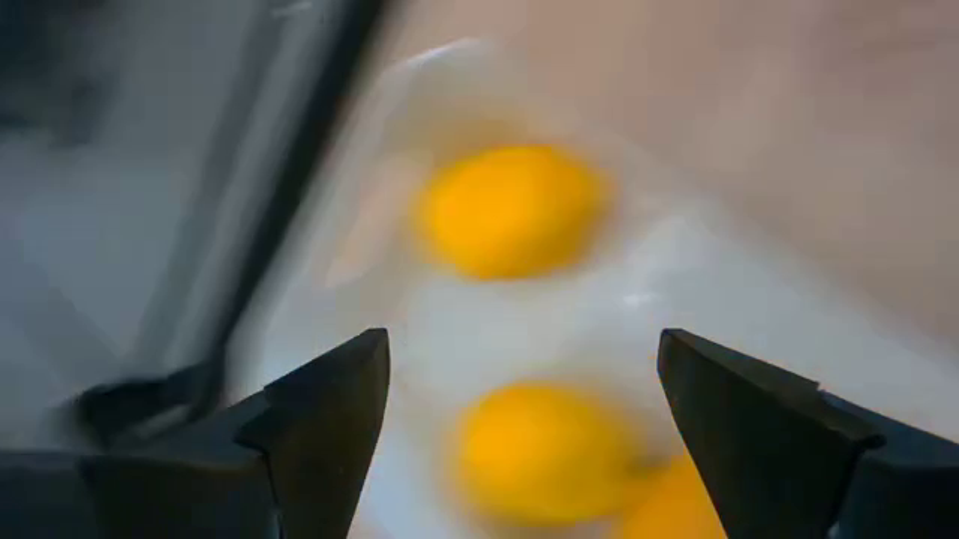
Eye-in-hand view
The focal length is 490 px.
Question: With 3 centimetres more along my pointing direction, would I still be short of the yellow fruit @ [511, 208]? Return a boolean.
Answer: true

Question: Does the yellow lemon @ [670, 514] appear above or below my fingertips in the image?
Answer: below

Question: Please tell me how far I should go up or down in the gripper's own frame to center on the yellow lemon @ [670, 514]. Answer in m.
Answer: down: 0.058 metres

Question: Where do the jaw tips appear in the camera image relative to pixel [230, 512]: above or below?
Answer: above

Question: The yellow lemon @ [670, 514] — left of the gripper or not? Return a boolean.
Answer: false

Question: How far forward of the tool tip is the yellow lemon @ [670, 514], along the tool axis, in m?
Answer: ~0.012 metres

